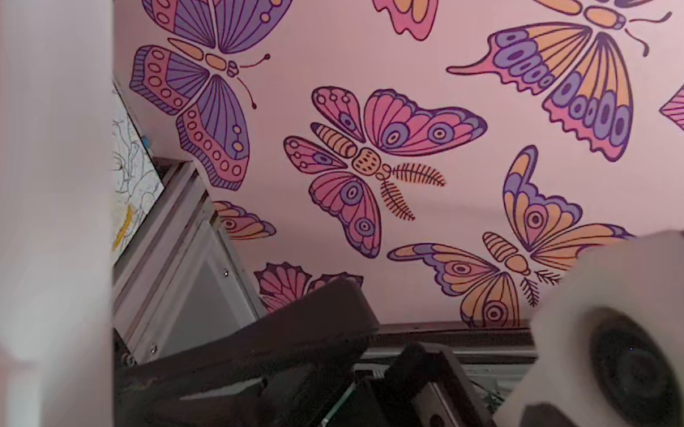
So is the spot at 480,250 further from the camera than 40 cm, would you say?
Yes
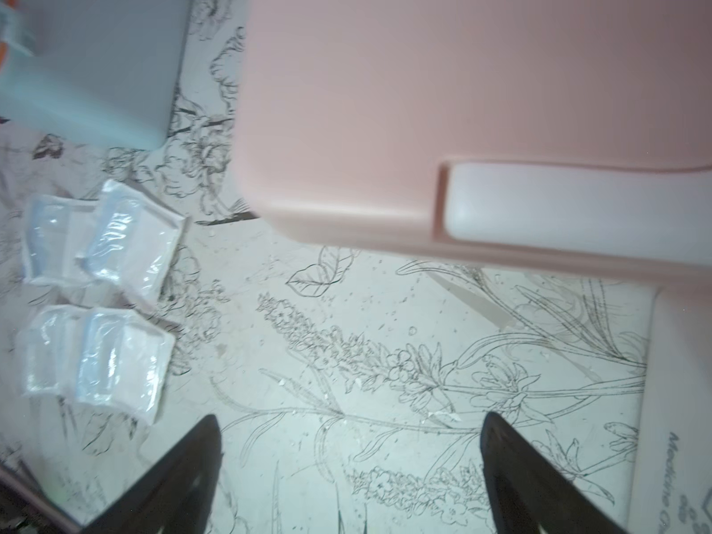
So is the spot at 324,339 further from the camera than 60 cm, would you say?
No
